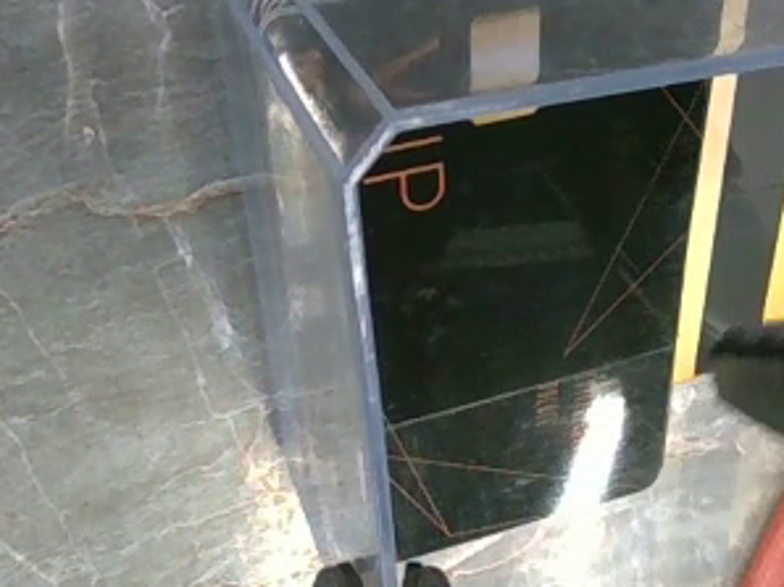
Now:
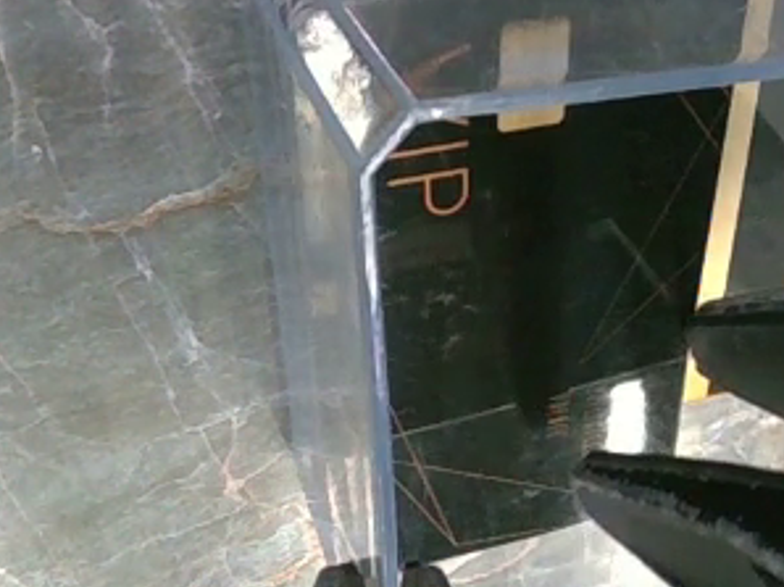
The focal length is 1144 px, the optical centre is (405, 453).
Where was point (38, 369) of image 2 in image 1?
[72, 353]
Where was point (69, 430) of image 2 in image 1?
[99, 415]
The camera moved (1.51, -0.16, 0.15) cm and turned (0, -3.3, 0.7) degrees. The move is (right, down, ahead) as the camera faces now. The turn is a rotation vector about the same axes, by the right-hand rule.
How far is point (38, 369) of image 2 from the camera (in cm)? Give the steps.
In image 1: (72, 353)
Lens distortion: small
With the camera's turn undone = (72, 353) rotated by (0, 3.3, -0.7) degrees = (141, 358)
Disparity in x = 141 - 38 = 103 px
Pixels from centre = 141 - 405 = -264 px
Depth = (focal length * move right - pixels from centre * move ahead) / disparity = (1144 * 1.51 - (-264) * 0.15) / 103 = (1727.44 - (-39.6)) / 103 = 1767.04 / 103 = 17.2 cm
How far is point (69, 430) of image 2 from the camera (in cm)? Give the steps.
In image 1: (99, 415)
Lens distortion: small
With the camera's turn undone = (99, 415) rotated by (0, 3.3, -0.7) degrees = (168, 419)
Disparity in x = 168 - 69 = 99 px
Pixels from centre = 168 - 405 = -237 px
Depth = (focal length * move right - pixels from centre * move ahead) / disparity = (1144 * 1.51 - (-237) * 0.15) / 99 = (1727.44 - (-35.55)) / 99 = 1762.99 / 99 = 17.8 cm
